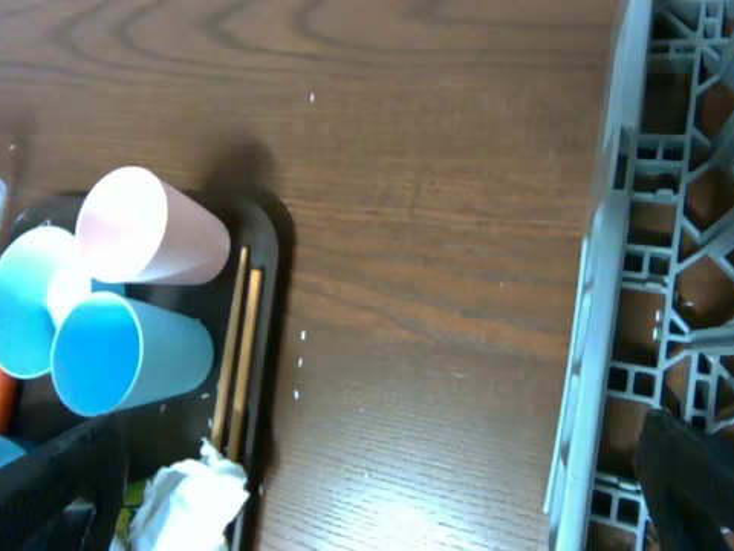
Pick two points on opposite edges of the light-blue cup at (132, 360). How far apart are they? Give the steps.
Real size ≈ 7.0 cm
Edge pixels: (118, 295), (142, 403)
Size in the image = sqrt((142 - 118)^2 + (403 - 295)^2) = 111 px
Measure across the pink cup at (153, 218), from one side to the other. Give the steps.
Real size ≈ 7.0 cm
Edge pixels: (152, 281), (154, 174)
Size in the image = sqrt((154 - 152)^2 + (281 - 174)^2) = 107 px
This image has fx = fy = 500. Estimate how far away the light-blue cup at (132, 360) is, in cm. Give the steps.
Distance from the camera = focal length * real size / size in the image = 500 * 7.0 / 111 = 31.5 cm
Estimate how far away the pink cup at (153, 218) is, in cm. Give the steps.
Distance from the camera = focal length * real size / size in the image = 500 * 7.0 / 107 = 32.7 cm
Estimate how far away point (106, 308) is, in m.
0.326
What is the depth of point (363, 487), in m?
0.327
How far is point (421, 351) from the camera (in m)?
0.329
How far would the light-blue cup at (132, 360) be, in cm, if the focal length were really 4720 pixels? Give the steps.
Distance from the camera = focal length * real size / size in the image = 4720 * 7.0 / 111 = 297.7 cm
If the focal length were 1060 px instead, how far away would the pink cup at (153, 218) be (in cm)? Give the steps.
Distance from the camera = focal length * real size / size in the image = 1060 * 7.0 / 107 = 69.3 cm
